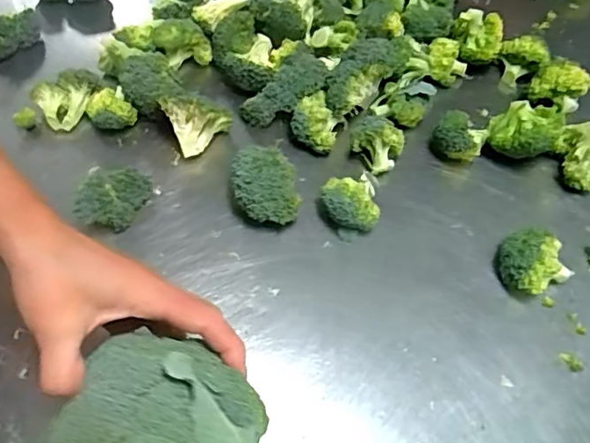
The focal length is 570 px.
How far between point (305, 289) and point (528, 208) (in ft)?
0.754

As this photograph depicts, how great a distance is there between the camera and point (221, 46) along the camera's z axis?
0.571 metres

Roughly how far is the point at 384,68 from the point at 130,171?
25.3 cm

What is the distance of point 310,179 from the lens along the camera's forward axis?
539 millimetres

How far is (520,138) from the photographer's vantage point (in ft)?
1.747

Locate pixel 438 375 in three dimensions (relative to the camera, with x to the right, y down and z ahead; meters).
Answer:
(0.107, 0.115, 0.443)

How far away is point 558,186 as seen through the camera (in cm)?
55.6

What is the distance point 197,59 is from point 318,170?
0.183 meters

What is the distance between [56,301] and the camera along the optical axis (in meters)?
0.306

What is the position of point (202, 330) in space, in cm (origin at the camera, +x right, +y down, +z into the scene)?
(-5.4, 6.3, 33.4)

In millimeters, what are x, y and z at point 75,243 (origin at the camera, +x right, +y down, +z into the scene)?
(-127, 12, 327)

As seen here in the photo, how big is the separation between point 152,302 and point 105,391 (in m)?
0.054

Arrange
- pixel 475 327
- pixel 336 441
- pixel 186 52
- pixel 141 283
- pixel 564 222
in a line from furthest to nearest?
pixel 186 52 → pixel 564 222 → pixel 475 327 → pixel 336 441 → pixel 141 283

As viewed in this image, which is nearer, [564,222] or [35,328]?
[35,328]

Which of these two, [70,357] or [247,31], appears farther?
[247,31]

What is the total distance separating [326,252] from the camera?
49.1cm

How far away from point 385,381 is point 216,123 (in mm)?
266

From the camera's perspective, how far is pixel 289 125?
0.557 meters

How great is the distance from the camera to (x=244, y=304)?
45.6 centimetres

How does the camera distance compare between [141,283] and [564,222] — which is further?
[564,222]

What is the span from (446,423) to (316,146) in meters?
0.258

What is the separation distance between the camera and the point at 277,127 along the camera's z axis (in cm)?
56.3

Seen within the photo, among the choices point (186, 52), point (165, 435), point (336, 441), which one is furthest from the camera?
point (186, 52)
